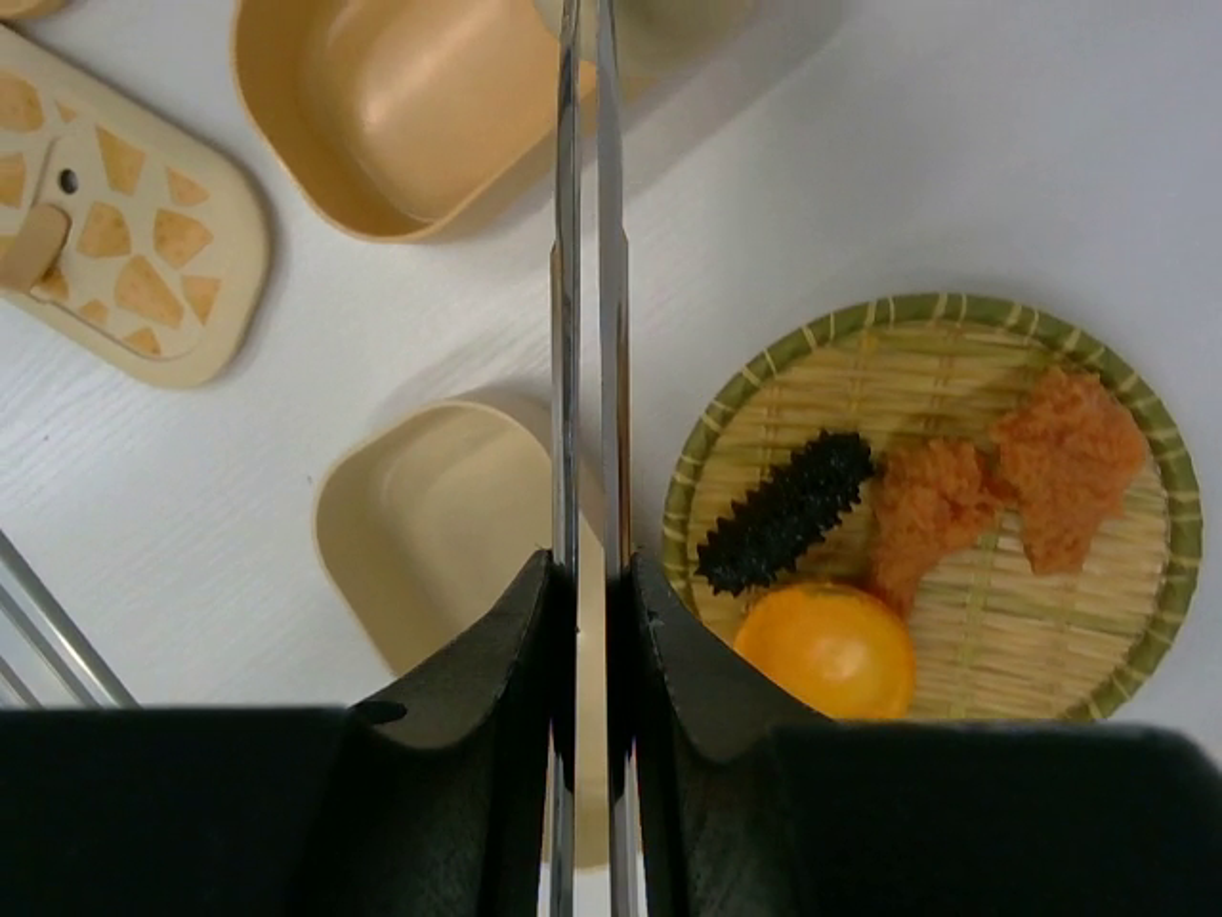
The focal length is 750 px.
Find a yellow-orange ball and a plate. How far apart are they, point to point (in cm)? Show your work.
Yellow-orange ball: at (827, 650), depth ≈ 25.5 cm
Plate: at (1165, 575), depth ≈ 24.9 cm
Difference in the image plane ≈ 11.6 cm
Depth difference = 25.5 - 24.9 = 0.6 cm
Distance = √(difference in the image plane² + depth difference²) = √(11.6² + 0.6²) = 11.6 cm
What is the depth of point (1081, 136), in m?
0.242
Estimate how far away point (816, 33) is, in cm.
24.9
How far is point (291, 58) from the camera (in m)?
0.265
